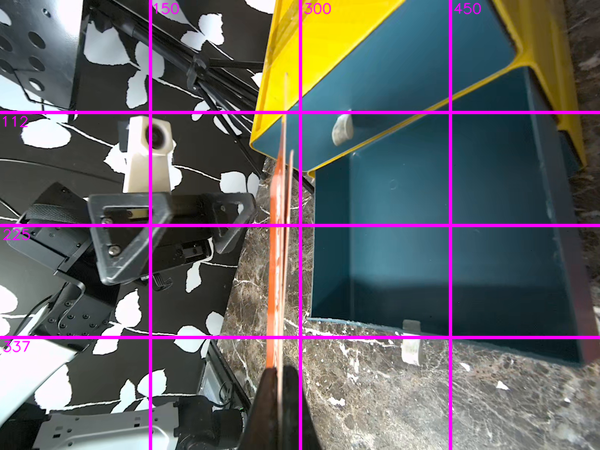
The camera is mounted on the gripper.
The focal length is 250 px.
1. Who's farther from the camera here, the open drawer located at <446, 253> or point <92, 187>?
Point <92, 187>
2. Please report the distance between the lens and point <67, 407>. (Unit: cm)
56.4cm
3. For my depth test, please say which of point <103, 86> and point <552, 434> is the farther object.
Point <103, 86>
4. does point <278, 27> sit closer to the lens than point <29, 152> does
Yes
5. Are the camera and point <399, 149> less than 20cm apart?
No
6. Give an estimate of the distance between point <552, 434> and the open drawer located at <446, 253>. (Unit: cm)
14.3cm
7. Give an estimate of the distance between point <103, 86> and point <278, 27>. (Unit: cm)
57.2cm
